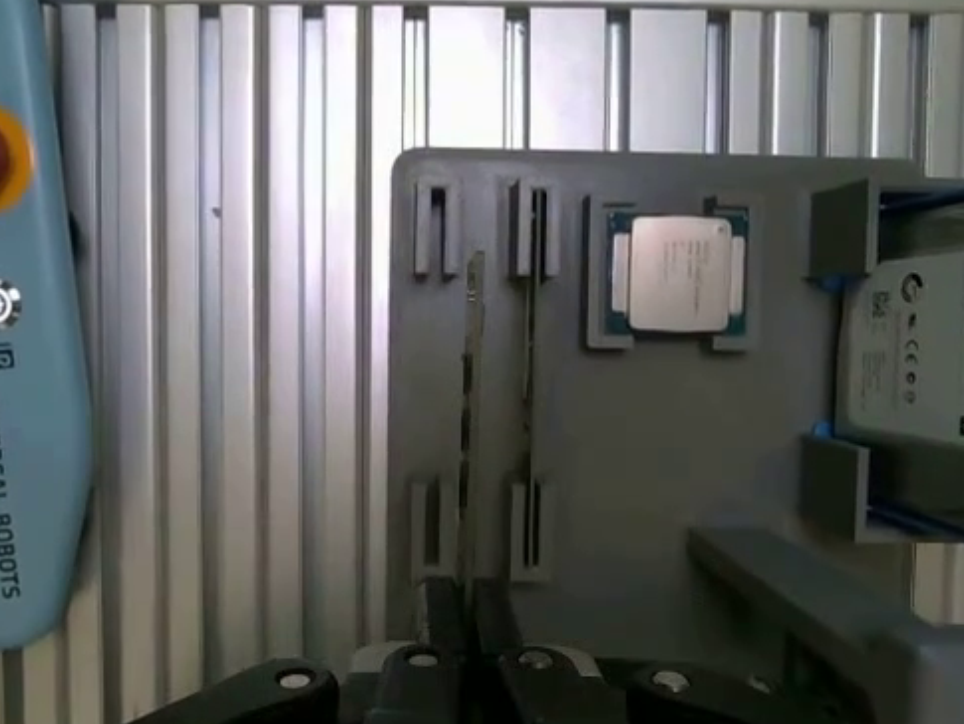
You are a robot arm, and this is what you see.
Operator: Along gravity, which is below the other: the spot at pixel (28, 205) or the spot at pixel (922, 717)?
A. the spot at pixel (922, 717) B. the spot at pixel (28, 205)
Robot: B.
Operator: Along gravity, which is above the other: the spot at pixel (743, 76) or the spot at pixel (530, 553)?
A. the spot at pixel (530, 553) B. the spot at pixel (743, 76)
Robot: A.
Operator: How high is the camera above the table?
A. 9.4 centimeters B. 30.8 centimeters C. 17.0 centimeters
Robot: B.
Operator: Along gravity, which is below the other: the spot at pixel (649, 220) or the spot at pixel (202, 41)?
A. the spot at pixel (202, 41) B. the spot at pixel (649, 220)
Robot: A.
